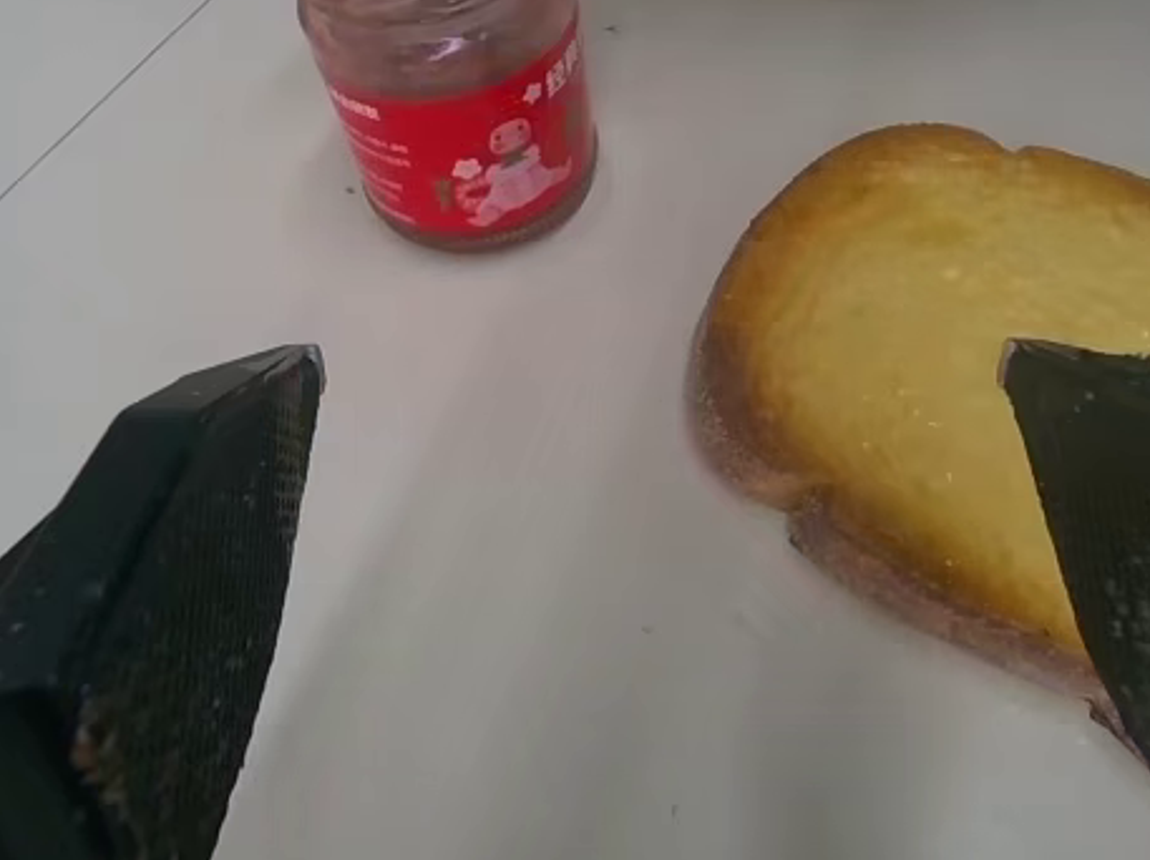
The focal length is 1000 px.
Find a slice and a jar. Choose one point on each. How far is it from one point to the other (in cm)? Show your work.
Slice: pixel (851, 408), depth ≈ 18.2 cm
Jar: pixel (449, 54), depth ≈ 18.6 cm
Offset in the image plane ≈ 9.9 cm
Depth offset = 18.6 - 18.2 = 0.4 cm
Straight-line distance = √(offset in the image plane² + depth offset²) = √(9.9² + 0.4²) = 9.9 cm
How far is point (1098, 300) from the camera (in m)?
0.190
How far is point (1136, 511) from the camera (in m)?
0.079
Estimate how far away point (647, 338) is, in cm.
21.7
